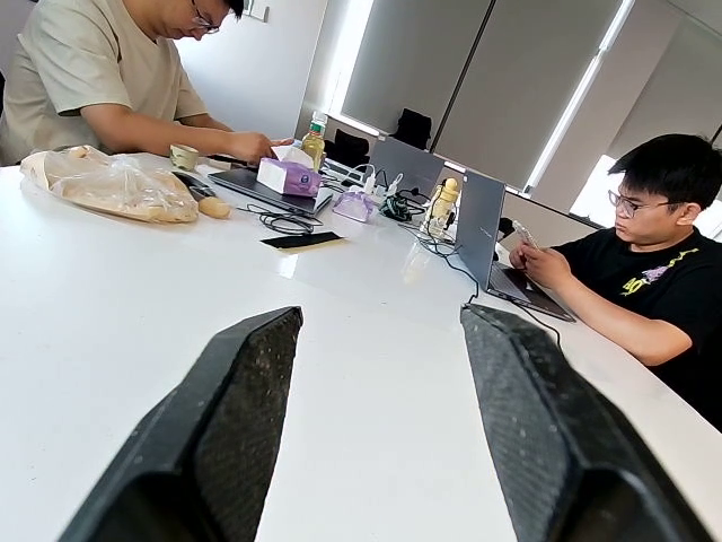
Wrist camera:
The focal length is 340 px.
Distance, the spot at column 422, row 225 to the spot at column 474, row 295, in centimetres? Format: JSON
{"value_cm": 44.2}
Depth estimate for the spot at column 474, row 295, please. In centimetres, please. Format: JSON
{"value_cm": 72.3}
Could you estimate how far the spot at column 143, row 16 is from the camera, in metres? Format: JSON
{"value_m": 0.770}
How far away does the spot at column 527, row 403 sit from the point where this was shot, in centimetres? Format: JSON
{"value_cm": 6.2}
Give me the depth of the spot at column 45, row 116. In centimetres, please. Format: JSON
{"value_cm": 73.4}
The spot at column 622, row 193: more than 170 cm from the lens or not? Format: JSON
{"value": false}
